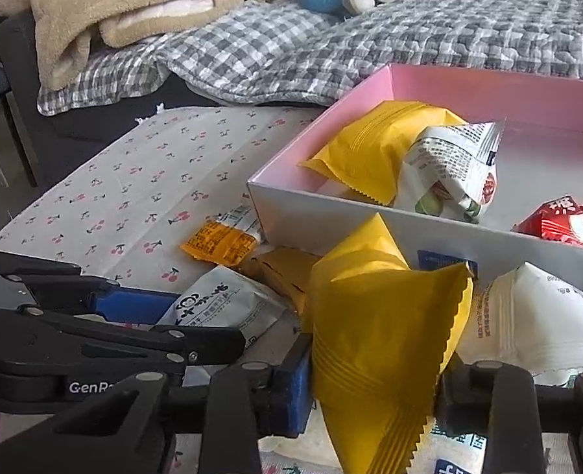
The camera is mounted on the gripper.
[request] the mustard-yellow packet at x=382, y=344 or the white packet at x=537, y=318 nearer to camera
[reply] the mustard-yellow packet
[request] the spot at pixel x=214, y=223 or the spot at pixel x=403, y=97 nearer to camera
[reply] the spot at pixel x=214, y=223
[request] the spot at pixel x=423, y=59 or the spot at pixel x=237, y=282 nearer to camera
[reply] the spot at pixel x=237, y=282
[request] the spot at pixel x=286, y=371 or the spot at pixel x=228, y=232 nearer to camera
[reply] the spot at pixel x=286, y=371
